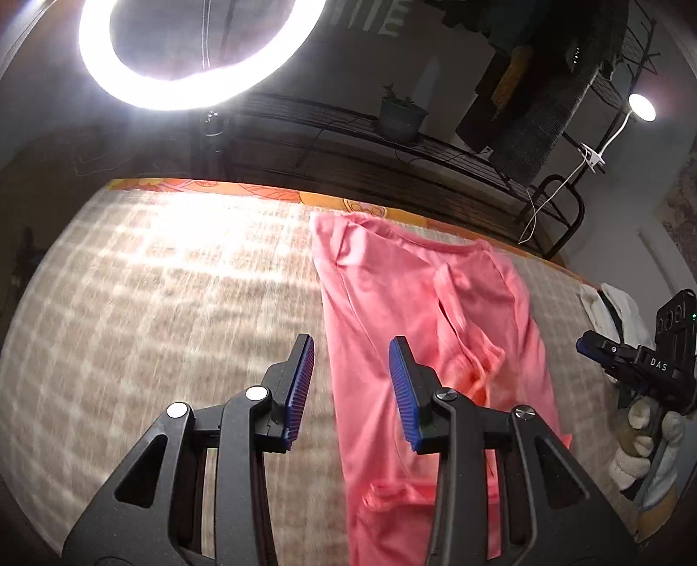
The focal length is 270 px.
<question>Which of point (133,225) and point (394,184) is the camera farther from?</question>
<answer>point (394,184)</answer>
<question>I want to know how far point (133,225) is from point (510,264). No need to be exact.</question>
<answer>0.45 metres</answer>
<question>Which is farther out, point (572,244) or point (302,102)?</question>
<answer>point (572,244)</answer>
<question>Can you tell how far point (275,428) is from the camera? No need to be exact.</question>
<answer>0.07 metres</answer>
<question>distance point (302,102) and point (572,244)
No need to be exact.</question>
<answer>1.48 metres</answer>
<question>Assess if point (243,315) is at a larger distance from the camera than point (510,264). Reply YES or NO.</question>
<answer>NO</answer>
